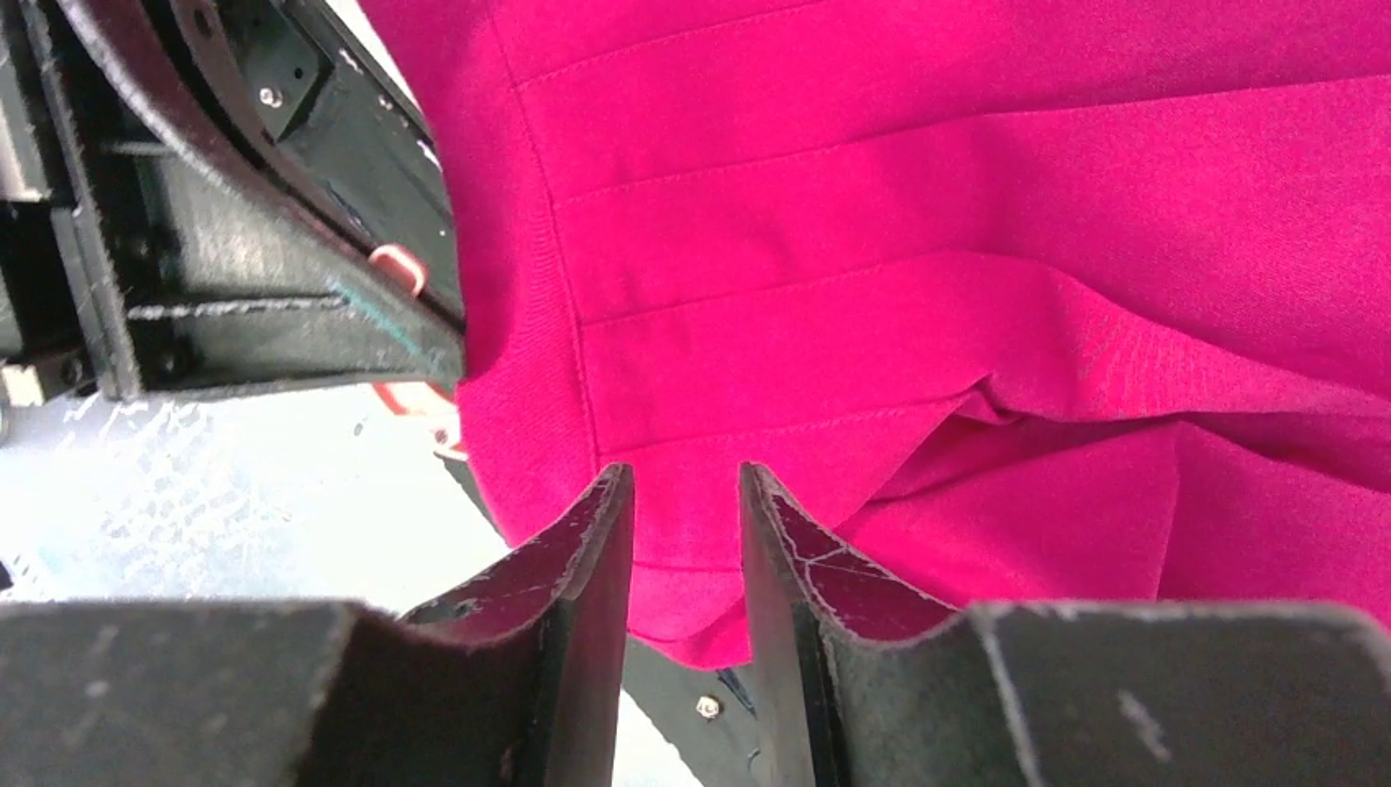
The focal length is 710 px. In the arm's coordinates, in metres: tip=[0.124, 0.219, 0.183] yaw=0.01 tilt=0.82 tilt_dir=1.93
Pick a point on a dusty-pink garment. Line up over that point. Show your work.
Dusty-pink garment: pixel (944, 253)
Spot straight below the gripper: (769, 421)
Error right in the image ≈ 0.049 m
Error up in the image ≈ 0.052 m
Image right, in the arm's axes = (cos(yaw), sin(yaw)) = (cos(0.01), sin(0.01)) = (1.000, 0.010)
Image up, in the arm's axes = (-sin(yaw), cos(yaw)) = (-0.010, 1.000)
Move = error right · image right + error up · image up = 0.049 · (1.000, 0.010) + 0.052 · (-0.010, 1.000) = (0.048, 0.052) m
New position = tip + move = (0.124, 0.219) + (0.048, 0.052) = (0.172, 0.271) m
Distance to move = √(0.048² + 0.052²) = 0.071 m
Lined up already (within 0.02 m)? 0.071 ≥ 0.02, so no
